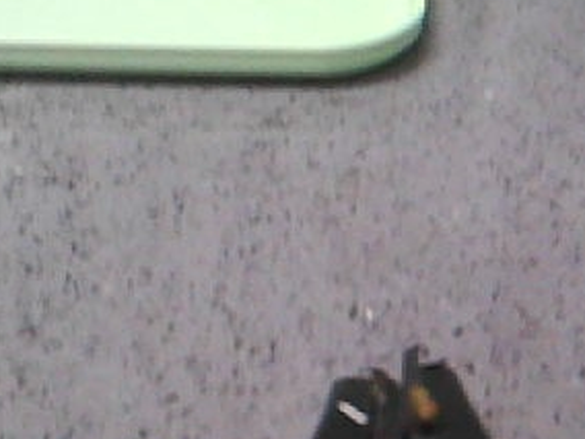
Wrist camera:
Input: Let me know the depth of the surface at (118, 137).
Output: 29.2 cm.
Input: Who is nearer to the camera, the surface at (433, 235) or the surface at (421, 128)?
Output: The surface at (433, 235).
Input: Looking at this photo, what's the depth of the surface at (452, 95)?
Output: 30.6 cm.
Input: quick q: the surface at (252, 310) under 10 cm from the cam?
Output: No.
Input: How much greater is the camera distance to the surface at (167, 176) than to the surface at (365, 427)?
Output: 17.7 cm.
